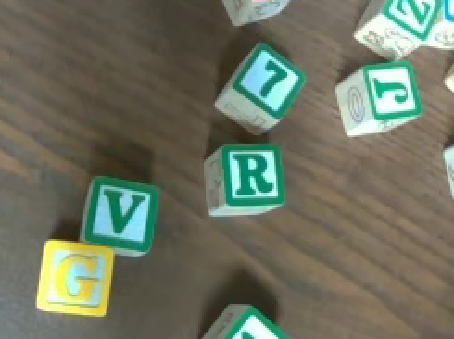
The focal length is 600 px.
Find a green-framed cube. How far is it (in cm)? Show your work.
Location: (119, 219)
Endpoints: (86, 210), (155, 224)
Apparent size = sqrt((155 - 86)^2 + (224 - 210)^2) = 70 px
Actual size ≈ 3.1 cm
Distance = focal length * actual size / apparent size = 600 * 3.1 / 70 = 26.6 cm
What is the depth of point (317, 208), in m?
0.325
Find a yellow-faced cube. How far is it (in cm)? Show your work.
Location: (78, 263)
Endpoints: (71, 313), (81, 243)
Apparent size = sqrt((81 - 71)^2 + (313 - 243)^2) = 71 px
Actual size ≈ 3.0 cm
Distance = focal length * actual size / apparent size = 600 * 3.0 / 71 = 25.4 cm
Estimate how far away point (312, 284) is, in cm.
31.9
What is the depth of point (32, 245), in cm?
28.7
